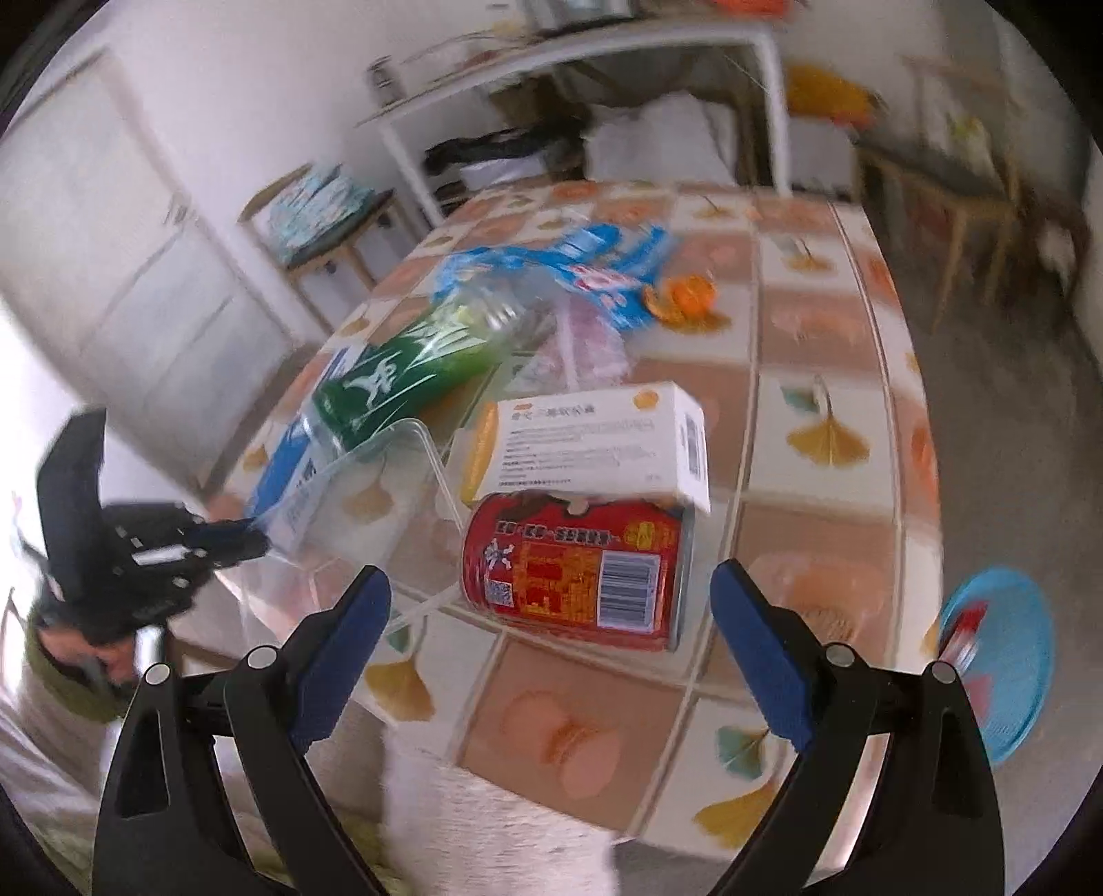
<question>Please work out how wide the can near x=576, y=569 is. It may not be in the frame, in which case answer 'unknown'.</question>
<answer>0.05 m</answer>
